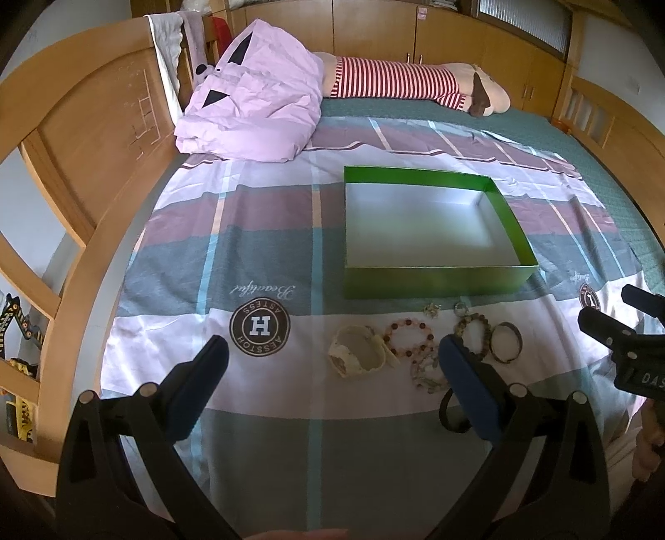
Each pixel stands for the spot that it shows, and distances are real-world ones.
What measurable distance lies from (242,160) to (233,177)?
75mm

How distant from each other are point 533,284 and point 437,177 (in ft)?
0.81

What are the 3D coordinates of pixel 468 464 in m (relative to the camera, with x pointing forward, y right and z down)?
(0.192, 0.156, 0.229)

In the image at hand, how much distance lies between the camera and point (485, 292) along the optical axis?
0.32m

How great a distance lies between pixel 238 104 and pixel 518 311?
2.348 ft

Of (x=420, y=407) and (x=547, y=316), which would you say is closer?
(x=420, y=407)

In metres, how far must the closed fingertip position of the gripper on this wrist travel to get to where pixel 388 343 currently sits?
0.19

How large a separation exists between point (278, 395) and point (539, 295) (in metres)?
0.41

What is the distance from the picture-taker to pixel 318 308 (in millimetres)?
325

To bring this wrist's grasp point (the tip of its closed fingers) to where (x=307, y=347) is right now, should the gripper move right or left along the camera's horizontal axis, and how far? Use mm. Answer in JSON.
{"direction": "left", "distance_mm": 29}

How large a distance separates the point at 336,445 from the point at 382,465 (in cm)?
5.5

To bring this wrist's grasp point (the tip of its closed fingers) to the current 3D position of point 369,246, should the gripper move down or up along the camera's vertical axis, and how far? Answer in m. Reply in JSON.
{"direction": "up", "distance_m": 0.062}

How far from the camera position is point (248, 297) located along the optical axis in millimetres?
335

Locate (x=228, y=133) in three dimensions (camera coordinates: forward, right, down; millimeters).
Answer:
(459, -218, -278)

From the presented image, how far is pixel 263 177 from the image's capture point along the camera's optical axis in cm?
50.5

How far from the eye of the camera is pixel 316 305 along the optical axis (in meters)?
0.33

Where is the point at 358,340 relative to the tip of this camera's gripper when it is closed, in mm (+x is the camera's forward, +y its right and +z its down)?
(167, 31, 57)

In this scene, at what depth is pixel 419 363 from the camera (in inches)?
10.85

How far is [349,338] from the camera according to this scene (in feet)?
0.98

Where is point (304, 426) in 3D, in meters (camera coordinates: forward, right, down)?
(0.237, -0.030, 0.176)

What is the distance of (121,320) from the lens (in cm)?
30.5

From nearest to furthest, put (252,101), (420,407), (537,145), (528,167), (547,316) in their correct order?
(420,407) → (547,316) → (252,101) → (528,167) → (537,145)

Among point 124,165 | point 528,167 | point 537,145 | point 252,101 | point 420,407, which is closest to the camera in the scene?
point 420,407

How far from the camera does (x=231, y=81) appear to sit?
1.577 feet

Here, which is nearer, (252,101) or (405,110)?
(252,101)

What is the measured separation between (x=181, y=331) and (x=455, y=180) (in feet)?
1.63

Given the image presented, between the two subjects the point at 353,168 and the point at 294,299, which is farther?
the point at 353,168
